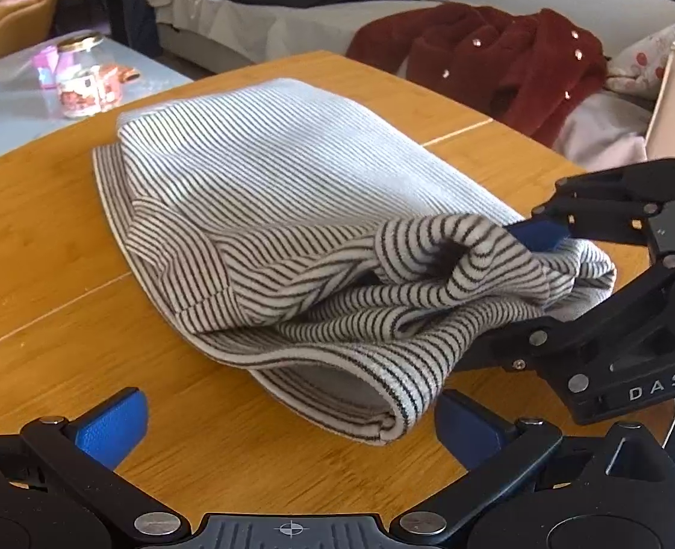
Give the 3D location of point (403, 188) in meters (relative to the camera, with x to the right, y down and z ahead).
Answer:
(0.039, -0.050, 0.261)

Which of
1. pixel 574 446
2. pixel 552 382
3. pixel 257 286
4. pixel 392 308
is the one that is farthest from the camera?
pixel 257 286

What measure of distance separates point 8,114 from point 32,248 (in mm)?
761

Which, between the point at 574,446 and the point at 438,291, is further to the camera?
the point at 438,291

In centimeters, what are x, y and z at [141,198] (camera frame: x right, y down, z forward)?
(-11.3, -4.5, 24.4)

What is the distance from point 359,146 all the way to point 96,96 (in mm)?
609

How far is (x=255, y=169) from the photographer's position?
260 mm

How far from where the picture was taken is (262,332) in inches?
7.27

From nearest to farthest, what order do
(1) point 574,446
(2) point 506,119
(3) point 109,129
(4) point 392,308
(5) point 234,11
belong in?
(1) point 574,446
(4) point 392,308
(3) point 109,129
(2) point 506,119
(5) point 234,11

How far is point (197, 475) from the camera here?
0.16 metres

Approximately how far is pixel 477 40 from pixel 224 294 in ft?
2.75

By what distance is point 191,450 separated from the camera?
16.9 cm

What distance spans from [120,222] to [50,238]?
0.07m

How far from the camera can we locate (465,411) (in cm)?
13.0

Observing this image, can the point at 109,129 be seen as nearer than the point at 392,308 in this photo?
No

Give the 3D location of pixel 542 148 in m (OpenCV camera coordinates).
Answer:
(0.199, -0.120, 0.389)

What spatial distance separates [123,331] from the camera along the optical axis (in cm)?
21.1

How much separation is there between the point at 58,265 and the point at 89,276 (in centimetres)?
2.9

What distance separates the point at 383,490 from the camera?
0.16 metres

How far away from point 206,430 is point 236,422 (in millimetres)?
14

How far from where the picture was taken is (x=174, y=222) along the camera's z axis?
0.23m

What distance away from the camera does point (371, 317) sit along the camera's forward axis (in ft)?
0.55

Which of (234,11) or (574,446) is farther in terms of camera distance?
(234,11)
